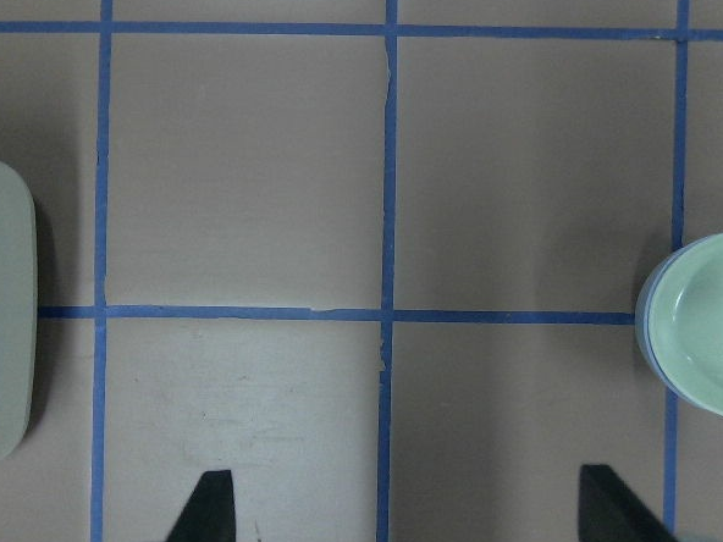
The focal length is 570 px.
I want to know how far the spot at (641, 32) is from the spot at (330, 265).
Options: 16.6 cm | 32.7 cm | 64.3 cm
32.7 cm
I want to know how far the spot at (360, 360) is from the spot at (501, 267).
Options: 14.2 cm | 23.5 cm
14.2 cm
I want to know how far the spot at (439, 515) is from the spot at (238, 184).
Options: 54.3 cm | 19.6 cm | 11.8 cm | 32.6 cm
32.6 cm
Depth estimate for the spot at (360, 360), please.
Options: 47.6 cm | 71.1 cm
47.6 cm
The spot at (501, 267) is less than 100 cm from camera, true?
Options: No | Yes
Yes
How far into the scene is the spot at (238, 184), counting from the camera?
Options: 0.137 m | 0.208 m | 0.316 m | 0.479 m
0.479 m
